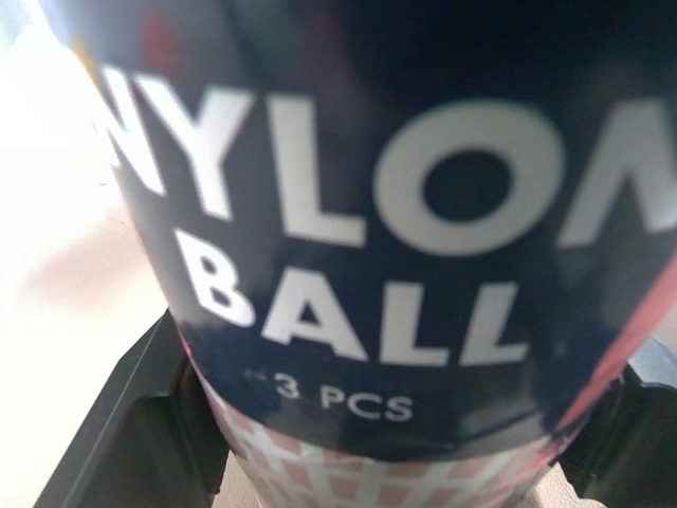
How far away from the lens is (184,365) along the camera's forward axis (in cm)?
6.1

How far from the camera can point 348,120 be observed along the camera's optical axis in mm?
34

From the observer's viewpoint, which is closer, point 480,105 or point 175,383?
point 480,105

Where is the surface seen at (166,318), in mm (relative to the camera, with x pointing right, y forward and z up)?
(-28, 68, -11)

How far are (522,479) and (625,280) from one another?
0.115 ft

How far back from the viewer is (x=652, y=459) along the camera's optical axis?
2.24 inches

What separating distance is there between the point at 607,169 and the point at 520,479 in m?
0.05

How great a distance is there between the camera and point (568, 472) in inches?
2.60

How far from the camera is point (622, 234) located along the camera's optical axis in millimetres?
40

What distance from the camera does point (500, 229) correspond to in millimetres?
38

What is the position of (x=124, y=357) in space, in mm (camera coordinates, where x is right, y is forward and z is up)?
(-32, 61, -15)

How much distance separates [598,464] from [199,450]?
0.06 metres

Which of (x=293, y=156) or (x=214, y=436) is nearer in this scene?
(x=293, y=156)

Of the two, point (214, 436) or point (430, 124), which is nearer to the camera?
point (430, 124)

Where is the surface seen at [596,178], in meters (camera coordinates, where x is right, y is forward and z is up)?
(0.022, 0.036, 0.007)

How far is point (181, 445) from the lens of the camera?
6.1 centimetres

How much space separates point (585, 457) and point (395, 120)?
6.1 centimetres

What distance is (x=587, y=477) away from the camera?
0.208 ft

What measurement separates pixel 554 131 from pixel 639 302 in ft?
0.09

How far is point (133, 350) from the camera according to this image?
0.205ft
